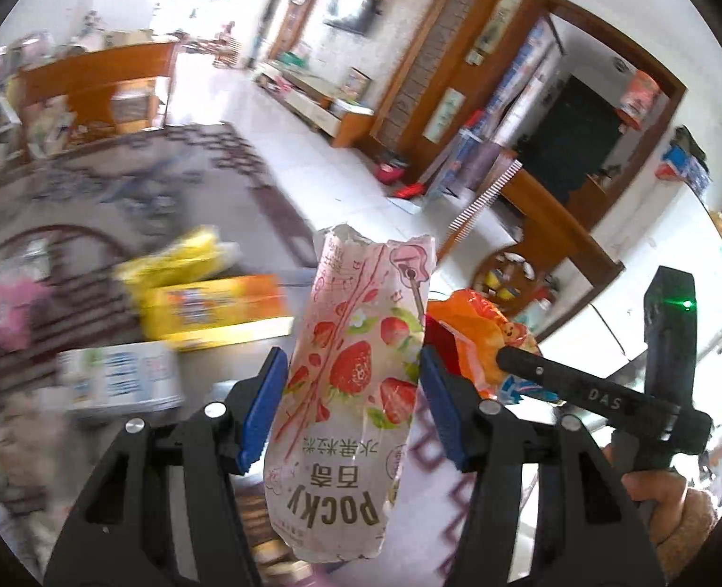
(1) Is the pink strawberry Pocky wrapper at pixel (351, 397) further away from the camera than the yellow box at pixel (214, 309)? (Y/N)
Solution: N.
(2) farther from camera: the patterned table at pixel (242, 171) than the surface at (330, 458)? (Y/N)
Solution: Y.
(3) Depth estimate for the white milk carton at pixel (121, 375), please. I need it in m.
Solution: 0.164 metres.
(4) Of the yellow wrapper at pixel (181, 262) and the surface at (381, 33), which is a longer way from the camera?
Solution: The surface at (381, 33).
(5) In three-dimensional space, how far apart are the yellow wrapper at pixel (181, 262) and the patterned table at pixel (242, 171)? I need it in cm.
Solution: 25.2 centimetres.
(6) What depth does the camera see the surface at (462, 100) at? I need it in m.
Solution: 1.731 metres.
